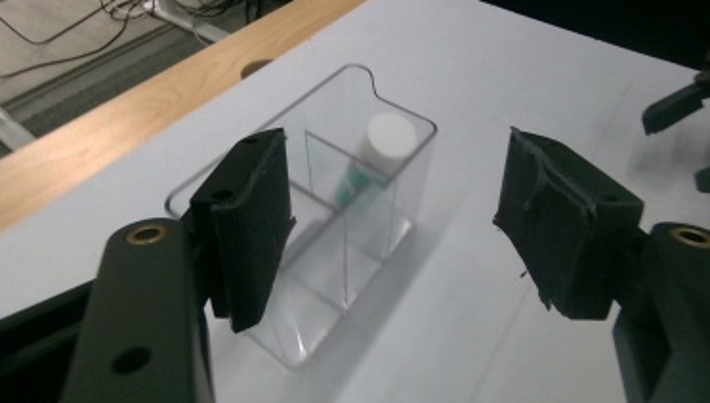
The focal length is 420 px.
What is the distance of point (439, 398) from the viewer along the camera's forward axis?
0.215 m

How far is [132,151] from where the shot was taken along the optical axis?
0.330 m

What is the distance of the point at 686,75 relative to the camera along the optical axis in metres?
0.412

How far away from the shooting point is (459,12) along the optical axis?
0.484 metres

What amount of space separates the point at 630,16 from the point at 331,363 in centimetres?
67.4

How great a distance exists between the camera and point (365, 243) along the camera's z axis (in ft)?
0.696

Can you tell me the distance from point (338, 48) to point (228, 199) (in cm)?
38.1

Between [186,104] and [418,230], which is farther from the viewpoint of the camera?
[186,104]

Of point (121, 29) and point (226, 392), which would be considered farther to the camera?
point (121, 29)

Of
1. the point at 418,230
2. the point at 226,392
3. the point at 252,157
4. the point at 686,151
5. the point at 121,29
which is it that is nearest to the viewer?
the point at 252,157

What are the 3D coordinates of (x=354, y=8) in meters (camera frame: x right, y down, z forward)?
(-0.001, -0.245, 0.525)

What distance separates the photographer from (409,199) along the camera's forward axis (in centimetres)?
24.1

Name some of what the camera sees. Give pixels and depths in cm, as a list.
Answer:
- box (346, 209): 16.6 cm
- tube (384, 144): 20.2 cm

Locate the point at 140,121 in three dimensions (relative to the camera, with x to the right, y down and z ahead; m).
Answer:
(-0.195, -0.073, 0.381)

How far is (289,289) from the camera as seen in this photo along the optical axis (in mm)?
167

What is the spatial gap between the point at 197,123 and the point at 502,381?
0.976 ft

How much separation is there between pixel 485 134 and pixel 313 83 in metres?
0.165

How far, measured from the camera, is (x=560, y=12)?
652 millimetres
